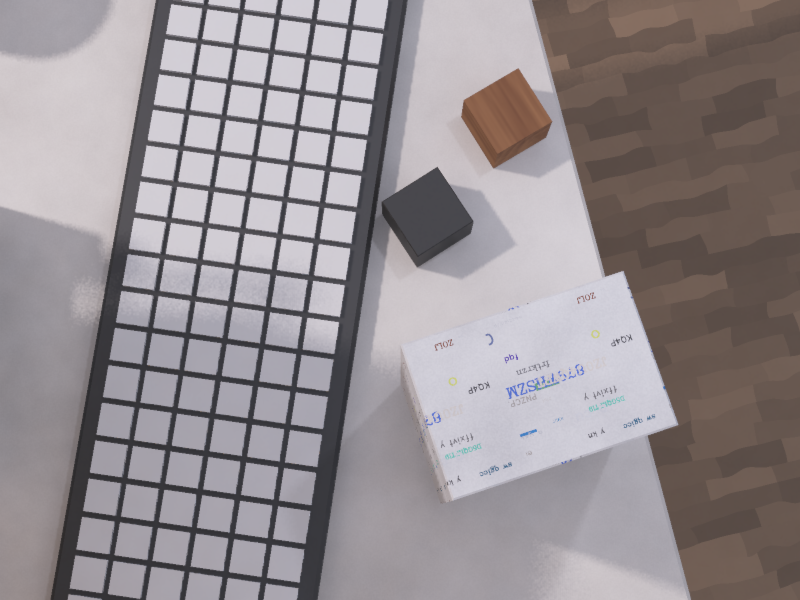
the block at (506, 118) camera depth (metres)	0.75
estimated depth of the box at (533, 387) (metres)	0.58
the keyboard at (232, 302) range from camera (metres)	0.75
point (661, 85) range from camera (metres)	1.54
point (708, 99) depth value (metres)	1.53
